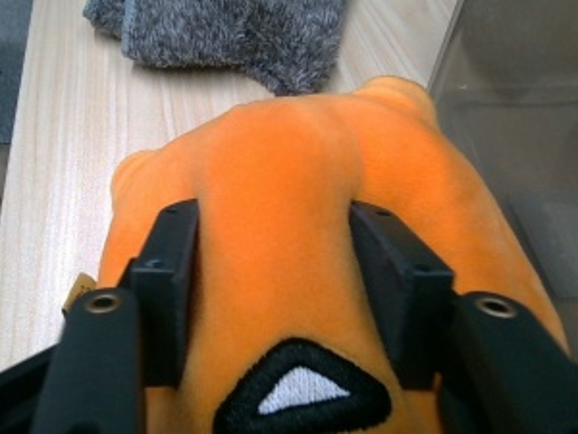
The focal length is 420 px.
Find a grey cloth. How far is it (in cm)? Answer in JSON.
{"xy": [253, 22], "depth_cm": 21.6}
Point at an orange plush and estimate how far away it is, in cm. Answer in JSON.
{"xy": [291, 157], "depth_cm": 10.3}
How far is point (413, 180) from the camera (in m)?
0.113
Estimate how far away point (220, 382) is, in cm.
7.2
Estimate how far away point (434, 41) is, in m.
0.254
